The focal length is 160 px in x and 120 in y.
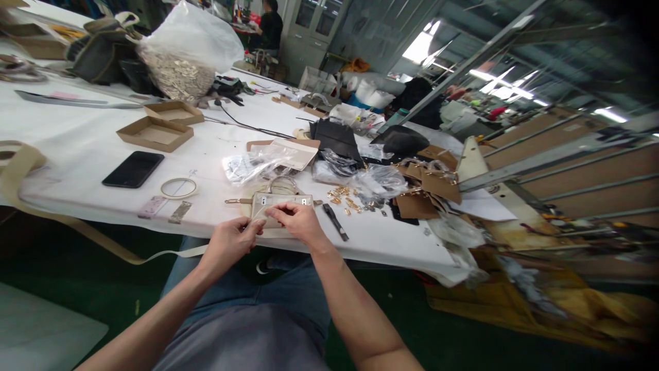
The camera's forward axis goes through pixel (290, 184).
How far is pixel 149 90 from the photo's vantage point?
0.697 m

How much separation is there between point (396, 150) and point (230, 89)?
1.066 metres

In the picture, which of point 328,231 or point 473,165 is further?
point 473,165

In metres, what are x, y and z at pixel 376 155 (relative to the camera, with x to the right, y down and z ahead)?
(0.472, -0.214, 0.879)

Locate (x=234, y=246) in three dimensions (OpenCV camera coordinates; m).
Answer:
(-0.101, 0.145, 0.287)

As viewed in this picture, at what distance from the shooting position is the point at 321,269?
1.066ft

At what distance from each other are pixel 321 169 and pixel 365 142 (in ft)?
1.956

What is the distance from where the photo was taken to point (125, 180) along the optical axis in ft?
1.425

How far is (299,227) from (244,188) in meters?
0.265

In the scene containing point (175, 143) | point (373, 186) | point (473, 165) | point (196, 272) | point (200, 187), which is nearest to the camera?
point (196, 272)

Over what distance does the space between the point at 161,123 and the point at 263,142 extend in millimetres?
378

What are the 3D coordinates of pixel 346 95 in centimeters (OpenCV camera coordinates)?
(109.1, -234.2, 314.7)

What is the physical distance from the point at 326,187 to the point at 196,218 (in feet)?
1.469

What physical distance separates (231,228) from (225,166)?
308 mm

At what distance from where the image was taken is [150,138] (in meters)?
0.526

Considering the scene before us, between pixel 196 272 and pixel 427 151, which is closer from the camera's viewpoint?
pixel 196 272

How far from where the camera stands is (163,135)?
557 millimetres

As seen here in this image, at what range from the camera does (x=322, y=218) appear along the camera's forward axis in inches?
20.81

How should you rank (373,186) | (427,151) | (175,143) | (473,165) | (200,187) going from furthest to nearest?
(427,151)
(473,165)
(373,186)
(175,143)
(200,187)

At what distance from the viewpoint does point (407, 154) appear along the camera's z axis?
2.852 ft

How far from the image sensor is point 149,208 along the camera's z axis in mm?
407

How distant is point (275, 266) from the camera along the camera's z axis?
0.889m

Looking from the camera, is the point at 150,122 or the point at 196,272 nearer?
the point at 196,272
